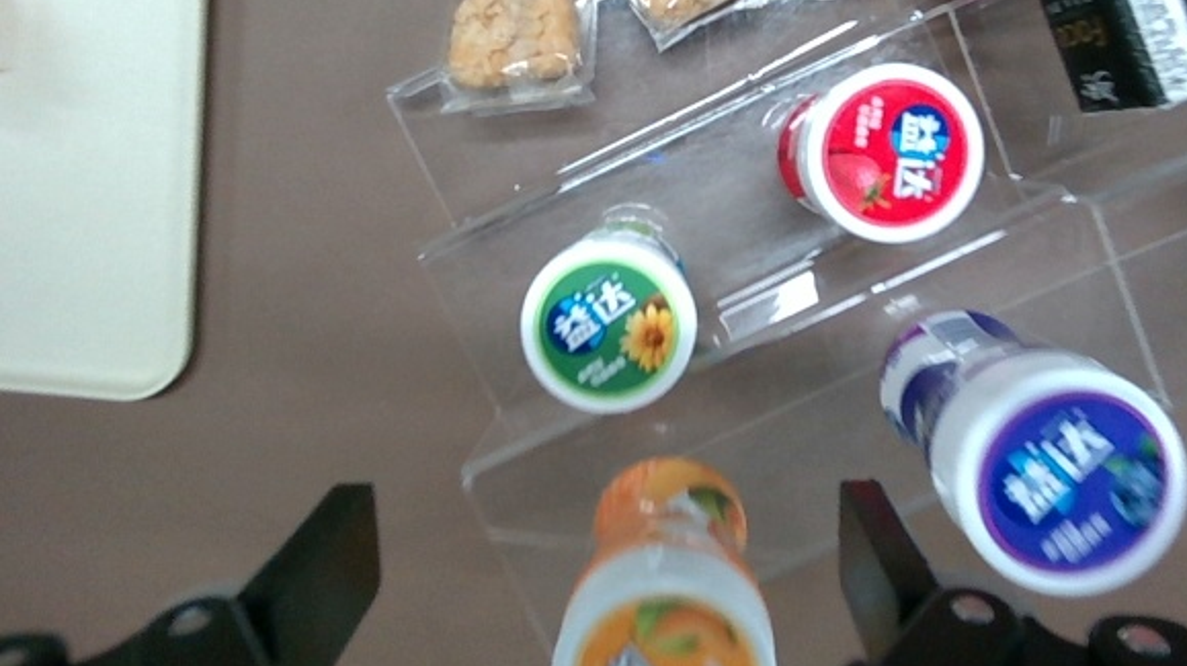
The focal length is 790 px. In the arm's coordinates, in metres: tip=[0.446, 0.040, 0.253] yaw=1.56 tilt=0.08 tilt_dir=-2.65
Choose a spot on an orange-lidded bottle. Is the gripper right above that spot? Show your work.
Orange-lidded bottle: at (661, 640)
Where the gripper would land: (648, 369)
Offset right in the picture ≈ 0.007 m
Offset up in the picture ≈ -0.051 m
Picture right, in the arm's axes = (cos(yaw), sin(yaw)) = (cos(1.56), sin(1.56)) = (0.011, 1.000)
Picture up, in the arm's axes = (-sin(yaw), cos(yaw)) = (-1.000, 0.011)
Move = offset right × picture right + offset up × picture up = 0.007 × (0.011, 1.000) + (-0.051) × (-1.000, 0.011) = (0.051, 0.006) m
New position = tip + move = (0.446, 0.040) + (0.051, 0.006) = (0.497, 0.046) m
Distance to move = √(0.051² + 0.006²) = 0.051 m
Lined up (within 0.02 m)? 0.051 ≥ 0.02, so no
